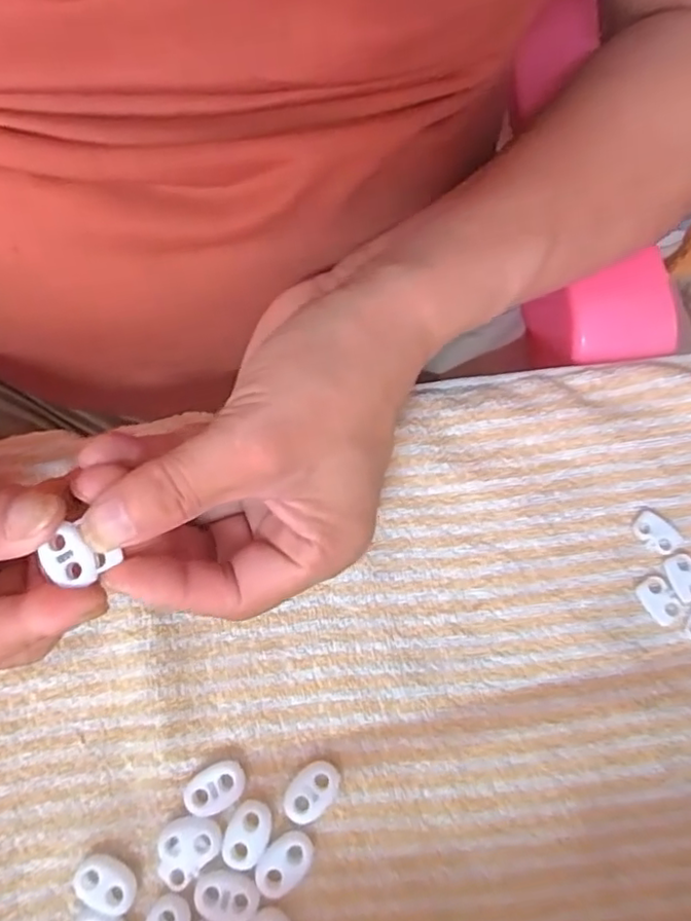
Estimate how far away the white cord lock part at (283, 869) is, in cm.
22.0
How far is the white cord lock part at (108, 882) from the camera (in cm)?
22.1
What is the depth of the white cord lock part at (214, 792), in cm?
22.9
